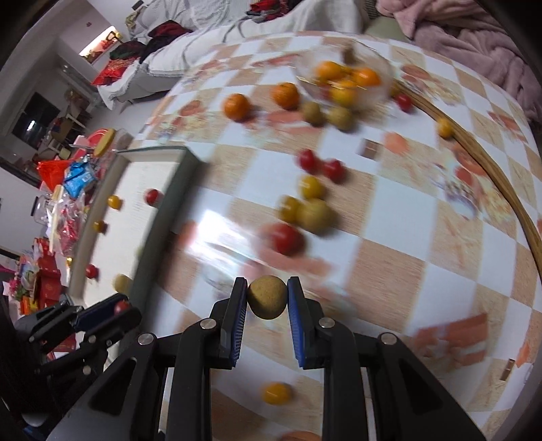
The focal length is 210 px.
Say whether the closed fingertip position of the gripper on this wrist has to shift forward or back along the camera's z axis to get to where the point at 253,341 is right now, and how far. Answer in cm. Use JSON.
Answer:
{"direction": "forward", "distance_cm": 3.9}

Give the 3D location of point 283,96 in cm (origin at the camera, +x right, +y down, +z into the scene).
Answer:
(2.1, -16.5, 21.5)

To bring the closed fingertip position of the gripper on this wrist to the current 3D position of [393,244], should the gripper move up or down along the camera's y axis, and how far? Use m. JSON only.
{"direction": "up", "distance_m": 0.026}

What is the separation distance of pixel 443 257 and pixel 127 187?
0.435m

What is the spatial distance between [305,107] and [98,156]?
2.114ft

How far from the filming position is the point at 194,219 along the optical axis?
227mm

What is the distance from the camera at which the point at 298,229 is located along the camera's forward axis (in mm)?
186

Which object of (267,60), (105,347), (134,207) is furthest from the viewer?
(267,60)

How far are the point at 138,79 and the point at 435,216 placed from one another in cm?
203.9

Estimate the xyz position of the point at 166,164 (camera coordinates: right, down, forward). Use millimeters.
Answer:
(-147, -100, 273)

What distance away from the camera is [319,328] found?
73 mm

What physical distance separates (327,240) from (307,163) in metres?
0.074

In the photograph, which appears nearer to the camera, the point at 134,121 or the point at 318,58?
the point at 318,58

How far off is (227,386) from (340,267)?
0.157 m

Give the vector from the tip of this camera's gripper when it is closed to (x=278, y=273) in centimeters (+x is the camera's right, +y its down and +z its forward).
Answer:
(1.0, 0.0, 5.0)

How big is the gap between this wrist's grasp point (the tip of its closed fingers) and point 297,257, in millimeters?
58

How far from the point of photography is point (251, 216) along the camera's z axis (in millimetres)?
205

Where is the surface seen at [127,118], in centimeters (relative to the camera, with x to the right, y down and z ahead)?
(-158.9, -129.8, 174.7)

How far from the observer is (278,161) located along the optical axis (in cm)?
21.4

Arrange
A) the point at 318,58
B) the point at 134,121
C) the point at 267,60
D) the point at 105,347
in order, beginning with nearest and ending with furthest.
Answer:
the point at 105,347 < the point at 318,58 < the point at 267,60 < the point at 134,121

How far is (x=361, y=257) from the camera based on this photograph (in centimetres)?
16.0

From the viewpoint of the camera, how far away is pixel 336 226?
0.575ft

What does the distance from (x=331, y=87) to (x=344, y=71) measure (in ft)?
0.221

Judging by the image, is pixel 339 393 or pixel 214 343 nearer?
pixel 339 393

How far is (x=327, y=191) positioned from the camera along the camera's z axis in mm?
187

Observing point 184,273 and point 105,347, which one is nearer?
point 105,347

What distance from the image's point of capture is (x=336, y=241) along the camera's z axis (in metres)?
0.172
